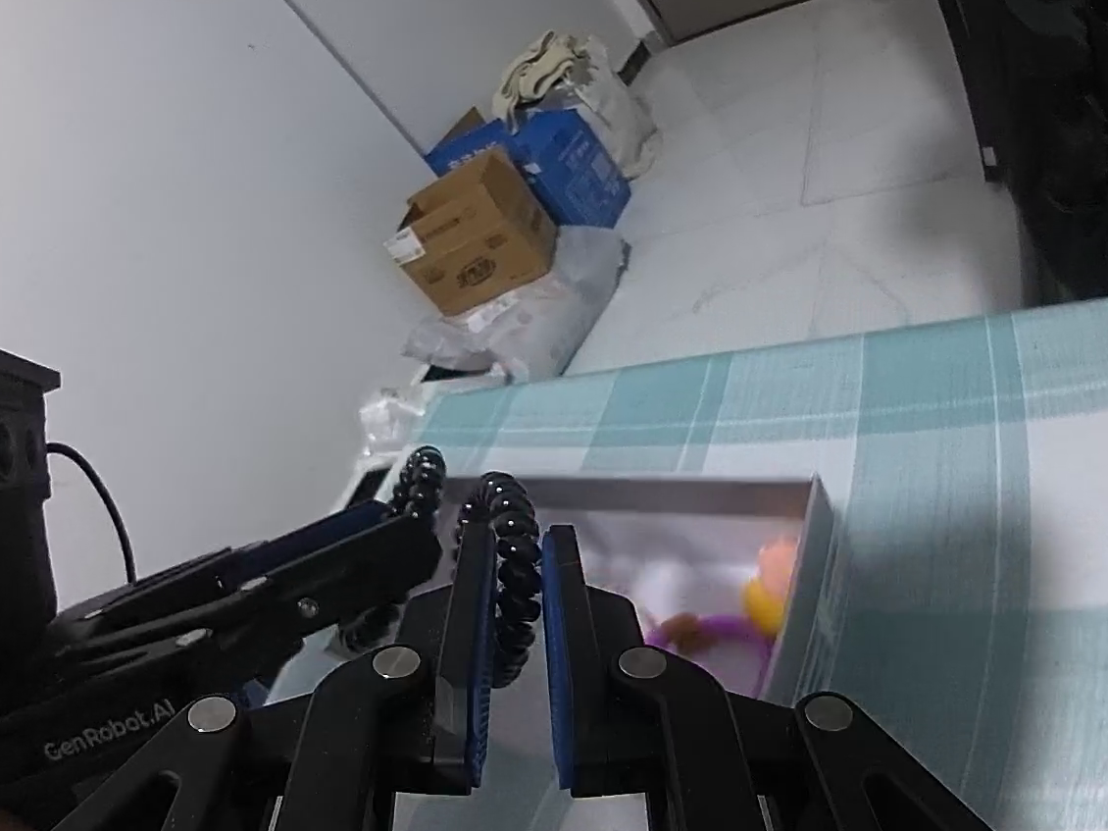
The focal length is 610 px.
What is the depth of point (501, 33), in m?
1.571
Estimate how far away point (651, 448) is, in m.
0.290
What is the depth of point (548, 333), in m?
1.089
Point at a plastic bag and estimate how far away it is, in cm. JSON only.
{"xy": [533, 326], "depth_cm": 108.4}
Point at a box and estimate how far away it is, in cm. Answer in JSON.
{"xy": [474, 236], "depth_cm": 111.1}
